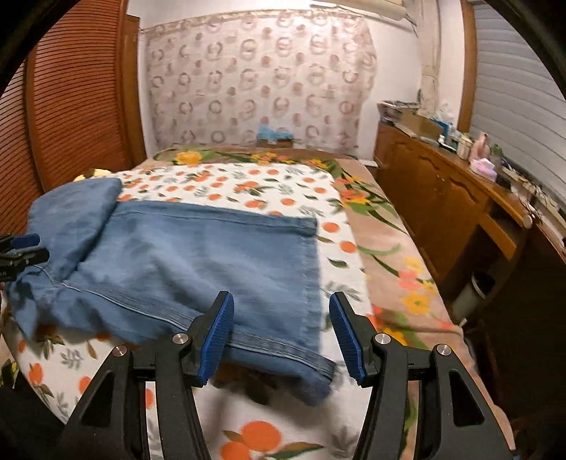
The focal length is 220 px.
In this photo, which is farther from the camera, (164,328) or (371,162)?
(371,162)

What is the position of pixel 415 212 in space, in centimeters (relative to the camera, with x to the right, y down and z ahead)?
(92.8, -20.7, 131.5)

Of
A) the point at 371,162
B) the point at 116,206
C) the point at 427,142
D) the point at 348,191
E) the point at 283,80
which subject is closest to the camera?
the point at 116,206

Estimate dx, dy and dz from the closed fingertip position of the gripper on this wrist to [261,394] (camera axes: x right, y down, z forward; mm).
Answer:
(-15, 76, 5)

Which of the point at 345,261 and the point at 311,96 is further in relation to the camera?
the point at 311,96

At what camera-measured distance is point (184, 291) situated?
0.17m

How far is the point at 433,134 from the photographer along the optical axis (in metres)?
1.20

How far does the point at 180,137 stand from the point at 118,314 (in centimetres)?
233.2

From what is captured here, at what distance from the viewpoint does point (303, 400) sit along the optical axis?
0.426 feet

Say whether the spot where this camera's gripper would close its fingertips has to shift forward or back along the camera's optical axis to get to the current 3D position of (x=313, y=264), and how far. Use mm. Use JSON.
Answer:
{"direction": "forward", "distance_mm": 98}

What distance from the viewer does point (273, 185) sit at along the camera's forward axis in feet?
1.20

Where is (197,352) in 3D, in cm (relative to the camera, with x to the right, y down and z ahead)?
(-3.0, 4.1, 7.0)

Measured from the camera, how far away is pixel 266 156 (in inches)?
51.41

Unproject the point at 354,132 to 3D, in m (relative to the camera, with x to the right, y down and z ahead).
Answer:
(0.713, -1.061, 1.860)

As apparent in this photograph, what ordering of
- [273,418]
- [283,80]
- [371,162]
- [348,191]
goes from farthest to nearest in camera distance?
[371,162], [283,80], [348,191], [273,418]

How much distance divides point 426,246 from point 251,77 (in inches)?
78.02

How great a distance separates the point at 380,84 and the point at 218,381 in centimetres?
236.8

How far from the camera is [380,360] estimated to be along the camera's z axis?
2.65 inches

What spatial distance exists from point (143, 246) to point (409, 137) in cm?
175.8

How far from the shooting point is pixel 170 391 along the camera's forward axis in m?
0.05

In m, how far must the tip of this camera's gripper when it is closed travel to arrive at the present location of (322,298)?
0.08

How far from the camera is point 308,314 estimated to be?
178 mm

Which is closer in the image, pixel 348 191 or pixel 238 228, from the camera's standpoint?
pixel 238 228

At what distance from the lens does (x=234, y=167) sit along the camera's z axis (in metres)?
0.43

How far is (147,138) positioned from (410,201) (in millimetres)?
2603

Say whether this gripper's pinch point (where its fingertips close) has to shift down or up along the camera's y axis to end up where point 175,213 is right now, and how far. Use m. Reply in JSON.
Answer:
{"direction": "up", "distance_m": 0.073}

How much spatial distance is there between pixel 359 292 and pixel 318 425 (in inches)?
5.06
